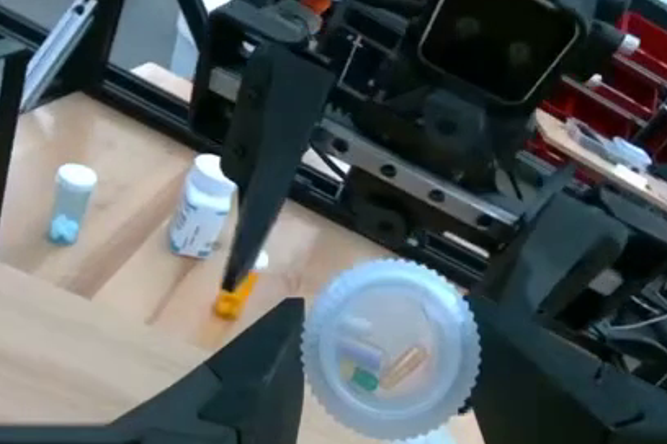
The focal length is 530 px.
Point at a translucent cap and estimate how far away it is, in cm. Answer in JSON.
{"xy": [389, 338], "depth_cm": 9.4}
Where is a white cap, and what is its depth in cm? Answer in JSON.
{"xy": [208, 183], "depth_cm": 43.7}
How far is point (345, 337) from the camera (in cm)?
9.4
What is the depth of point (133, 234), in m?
0.460
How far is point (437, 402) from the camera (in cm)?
9.3
